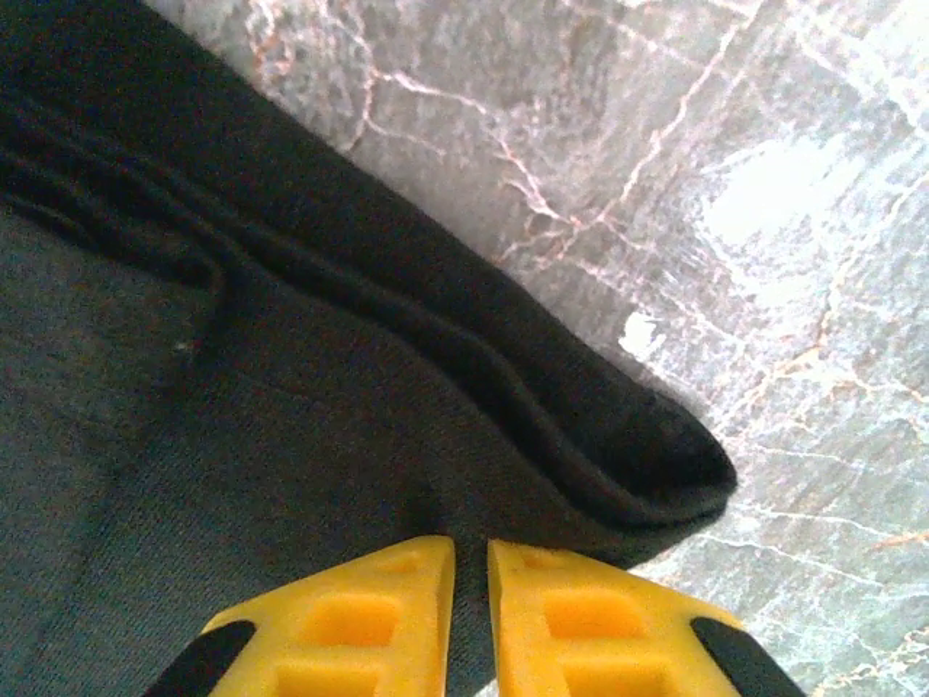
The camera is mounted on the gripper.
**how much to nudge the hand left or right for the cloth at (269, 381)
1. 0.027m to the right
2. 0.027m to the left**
2

